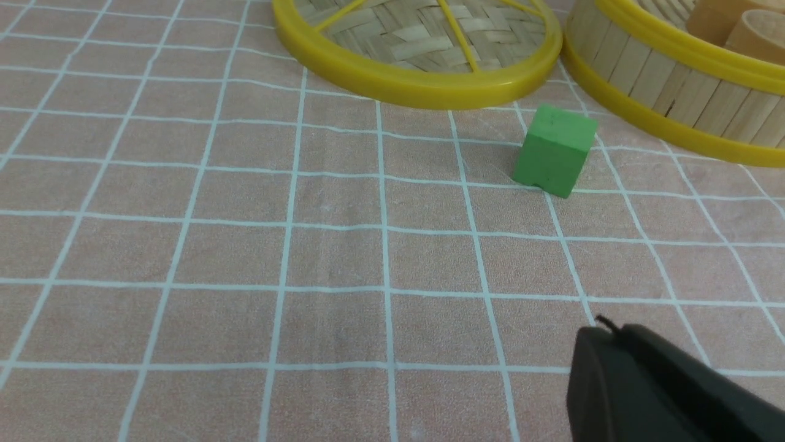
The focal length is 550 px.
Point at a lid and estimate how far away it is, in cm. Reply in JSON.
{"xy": [424, 86], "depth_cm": 35.4}
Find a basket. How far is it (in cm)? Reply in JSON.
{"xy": [674, 93], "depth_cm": 35.5}
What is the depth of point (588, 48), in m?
0.397
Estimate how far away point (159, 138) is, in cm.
30.9
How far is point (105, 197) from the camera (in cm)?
27.4
